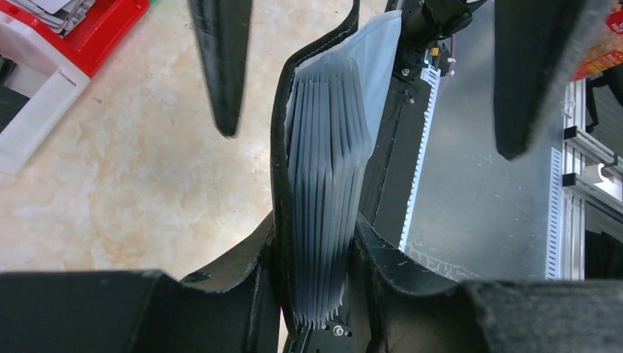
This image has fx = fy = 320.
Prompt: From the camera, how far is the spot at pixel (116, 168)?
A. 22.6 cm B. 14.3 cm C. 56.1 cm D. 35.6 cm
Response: D

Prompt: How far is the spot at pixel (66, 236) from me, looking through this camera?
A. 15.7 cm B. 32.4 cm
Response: B

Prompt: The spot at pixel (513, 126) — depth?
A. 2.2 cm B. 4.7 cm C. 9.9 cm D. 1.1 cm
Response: C

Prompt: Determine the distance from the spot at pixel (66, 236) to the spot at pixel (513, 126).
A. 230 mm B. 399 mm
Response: B

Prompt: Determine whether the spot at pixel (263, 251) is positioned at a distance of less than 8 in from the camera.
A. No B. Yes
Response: B

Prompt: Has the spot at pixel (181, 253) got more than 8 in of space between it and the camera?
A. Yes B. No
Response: A

